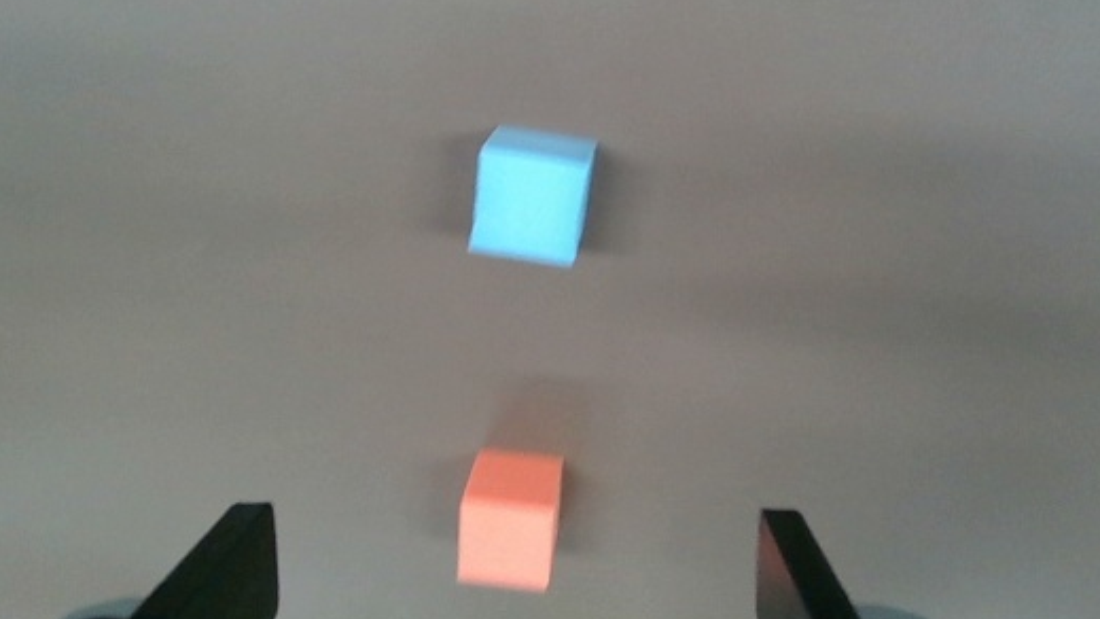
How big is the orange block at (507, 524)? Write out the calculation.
Physical span ~ 8.6 cm
Opposite edges: (500, 585), (517, 452)
Span in pixels = sqrt((517 - 500)**2 + (585 - 452)**2) = 134 px
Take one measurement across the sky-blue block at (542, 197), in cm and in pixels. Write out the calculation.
Physical span ~ 6.0 cm
Opposite edges: (478, 187), (585, 204)
Span in pixels = sqrt((585 - 478)**2 + (204 - 187)**2) = 108 px
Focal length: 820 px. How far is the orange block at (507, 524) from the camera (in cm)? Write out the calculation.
Depth = focal length * physical span / span in pixels = 820 * 8.6 / 134 = 52.6 cm
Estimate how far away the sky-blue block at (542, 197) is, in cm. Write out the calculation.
Depth = focal length * physical span / span in pixels = 820 * 6.0 / 108 = 45.6 cm
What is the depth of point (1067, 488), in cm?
55.5
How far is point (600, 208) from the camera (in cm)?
51.9
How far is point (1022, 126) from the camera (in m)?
0.484
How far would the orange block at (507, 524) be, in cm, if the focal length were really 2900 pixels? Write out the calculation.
Depth = focal length * physical span / span in pixels = 2900 * 8.6 / 134 = 186.1 cm
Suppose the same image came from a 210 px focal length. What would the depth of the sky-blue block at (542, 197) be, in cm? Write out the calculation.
Depth = focal length * physical span / span in pixels = 210 * 6.0 / 108 = 11.7 cm
